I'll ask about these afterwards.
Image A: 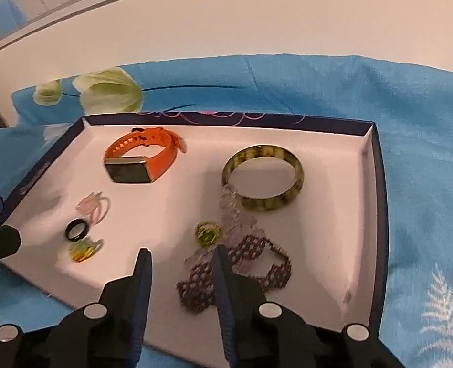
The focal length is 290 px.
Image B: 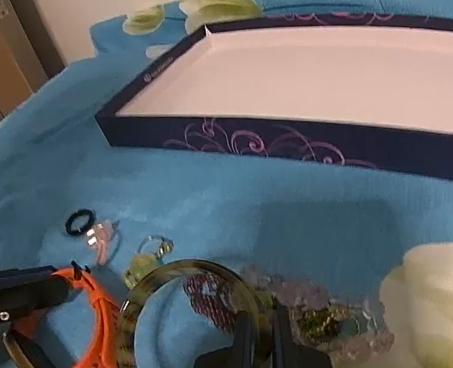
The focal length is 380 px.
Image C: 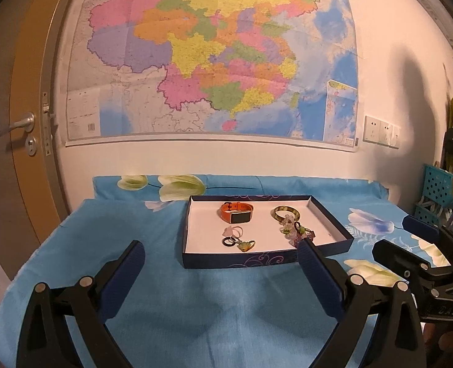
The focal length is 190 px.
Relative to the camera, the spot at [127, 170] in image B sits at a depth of 28.0 centimeters.
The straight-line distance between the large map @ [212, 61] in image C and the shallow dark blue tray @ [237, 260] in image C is 43.5 centimeters.
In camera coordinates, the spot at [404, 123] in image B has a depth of 22.7 centimeters.
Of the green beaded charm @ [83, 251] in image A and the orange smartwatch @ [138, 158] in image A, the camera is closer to the green beaded charm.
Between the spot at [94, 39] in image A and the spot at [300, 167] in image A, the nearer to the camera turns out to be the spot at [300, 167] in image A.
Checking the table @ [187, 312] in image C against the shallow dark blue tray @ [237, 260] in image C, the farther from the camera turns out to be the shallow dark blue tray.
